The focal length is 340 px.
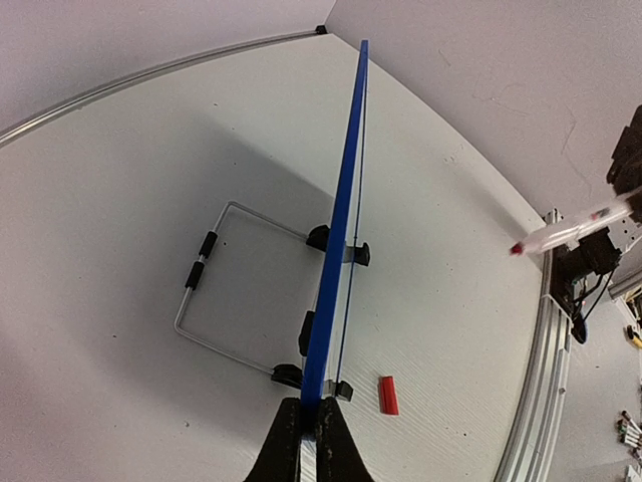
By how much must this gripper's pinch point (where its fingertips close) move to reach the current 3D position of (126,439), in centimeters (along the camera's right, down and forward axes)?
(-14.9, 11.1, 11.8)

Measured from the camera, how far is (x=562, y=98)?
558mm

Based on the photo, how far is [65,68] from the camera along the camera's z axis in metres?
0.335

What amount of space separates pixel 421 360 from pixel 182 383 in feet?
0.848

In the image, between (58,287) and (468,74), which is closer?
(58,287)

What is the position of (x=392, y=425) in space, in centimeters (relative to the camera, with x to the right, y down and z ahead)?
(8.2, 19.5, 30.6)

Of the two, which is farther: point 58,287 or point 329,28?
point 329,28

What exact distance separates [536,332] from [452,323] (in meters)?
0.211

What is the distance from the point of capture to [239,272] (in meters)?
0.334

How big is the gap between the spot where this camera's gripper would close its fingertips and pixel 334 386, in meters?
0.224

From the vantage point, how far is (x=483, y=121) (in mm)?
702

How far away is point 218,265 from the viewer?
329mm

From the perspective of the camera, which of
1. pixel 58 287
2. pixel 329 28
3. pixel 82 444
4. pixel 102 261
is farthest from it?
pixel 329 28

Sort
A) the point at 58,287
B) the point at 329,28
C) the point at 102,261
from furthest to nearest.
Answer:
the point at 329,28, the point at 102,261, the point at 58,287

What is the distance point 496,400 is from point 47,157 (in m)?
0.632

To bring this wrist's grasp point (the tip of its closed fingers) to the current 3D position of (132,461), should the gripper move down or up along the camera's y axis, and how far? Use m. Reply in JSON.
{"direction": "down", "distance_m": 0.128}

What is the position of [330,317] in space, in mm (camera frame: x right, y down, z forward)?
(6, 25, 101)

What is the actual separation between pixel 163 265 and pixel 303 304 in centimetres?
14.5

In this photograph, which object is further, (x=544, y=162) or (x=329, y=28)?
(x=329, y=28)

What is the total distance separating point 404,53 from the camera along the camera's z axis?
0.724m

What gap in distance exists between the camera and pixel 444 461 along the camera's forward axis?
30.1 centimetres

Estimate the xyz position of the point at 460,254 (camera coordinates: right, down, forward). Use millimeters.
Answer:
(227, 30, 489)

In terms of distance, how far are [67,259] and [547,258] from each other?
2.610 ft

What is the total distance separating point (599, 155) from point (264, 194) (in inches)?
28.42

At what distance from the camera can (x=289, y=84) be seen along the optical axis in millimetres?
551

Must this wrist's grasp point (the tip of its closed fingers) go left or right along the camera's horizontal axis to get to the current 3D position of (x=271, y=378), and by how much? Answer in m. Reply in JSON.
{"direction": "left", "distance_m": 0.037}

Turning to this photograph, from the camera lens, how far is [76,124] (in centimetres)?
34.3
